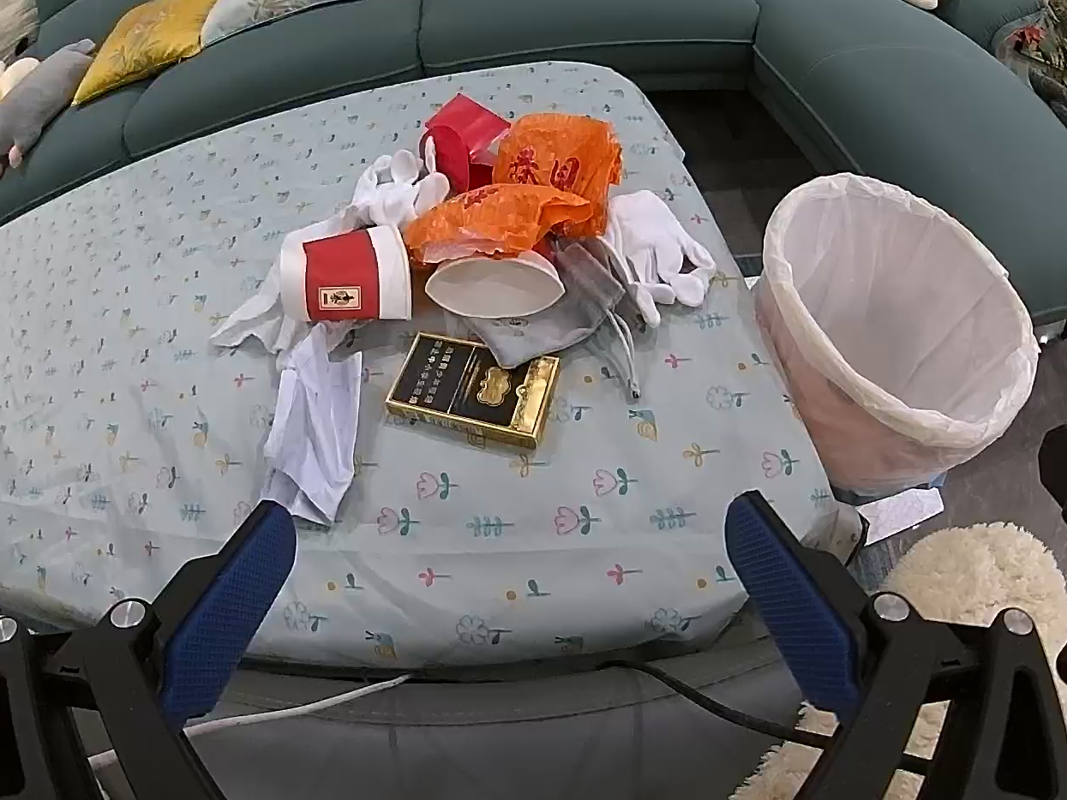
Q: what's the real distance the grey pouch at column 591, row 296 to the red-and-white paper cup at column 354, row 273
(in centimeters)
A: 15.1 centimeters
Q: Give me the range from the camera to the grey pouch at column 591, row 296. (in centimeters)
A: 32.2 centimeters
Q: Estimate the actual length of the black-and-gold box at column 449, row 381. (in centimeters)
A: 9.2 centimeters
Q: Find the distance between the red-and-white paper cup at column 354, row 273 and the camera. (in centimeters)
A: 32.9 centimeters
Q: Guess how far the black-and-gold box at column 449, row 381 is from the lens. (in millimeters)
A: 310 millimeters
